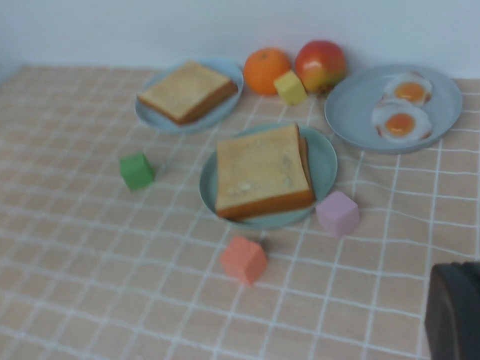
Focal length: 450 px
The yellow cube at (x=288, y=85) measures 0.04 m across.
